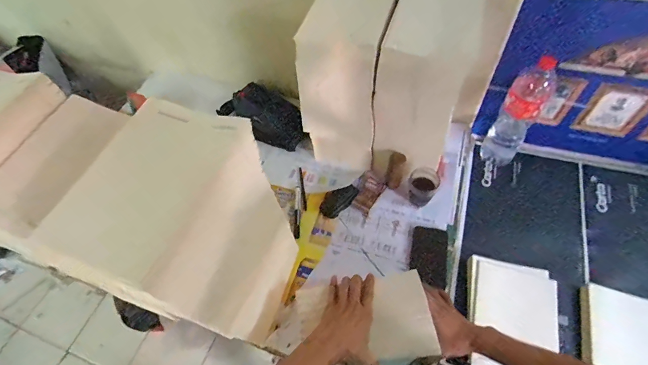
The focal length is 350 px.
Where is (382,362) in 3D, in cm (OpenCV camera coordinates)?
(9.1, 28.1, 54.4)

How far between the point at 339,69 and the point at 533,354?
0.628 metres

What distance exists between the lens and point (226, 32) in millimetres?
979

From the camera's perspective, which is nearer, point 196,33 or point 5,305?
point 196,33

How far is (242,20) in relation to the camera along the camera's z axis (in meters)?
0.944

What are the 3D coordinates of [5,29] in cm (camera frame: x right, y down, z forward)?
(-126.4, -60.6, 137.9)

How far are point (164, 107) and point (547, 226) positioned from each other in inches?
38.63

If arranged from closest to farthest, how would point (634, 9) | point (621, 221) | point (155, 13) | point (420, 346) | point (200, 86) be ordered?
point (420, 346)
point (634, 9)
point (621, 221)
point (155, 13)
point (200, 86)

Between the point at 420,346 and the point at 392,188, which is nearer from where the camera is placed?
the point at 420,346

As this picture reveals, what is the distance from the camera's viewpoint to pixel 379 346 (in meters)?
0.553

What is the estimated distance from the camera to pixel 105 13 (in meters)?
1.128

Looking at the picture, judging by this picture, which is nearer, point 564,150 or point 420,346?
point 420,346

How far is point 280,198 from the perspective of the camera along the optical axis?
91.3 centimetres

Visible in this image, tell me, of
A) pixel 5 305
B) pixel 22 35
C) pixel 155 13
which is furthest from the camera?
pixel 5 305

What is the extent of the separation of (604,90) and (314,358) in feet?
2.950

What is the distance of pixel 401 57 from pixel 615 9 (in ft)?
1.498

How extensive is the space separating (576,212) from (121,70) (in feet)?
5.452

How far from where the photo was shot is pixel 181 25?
100.8 centimetres

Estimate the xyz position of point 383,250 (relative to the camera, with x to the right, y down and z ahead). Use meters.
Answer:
(0.141, 0.160, 0.822)

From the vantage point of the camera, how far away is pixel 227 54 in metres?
1.034

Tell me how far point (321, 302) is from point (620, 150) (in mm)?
952

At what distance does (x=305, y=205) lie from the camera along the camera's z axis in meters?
0.906

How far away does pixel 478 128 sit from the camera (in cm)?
102.6
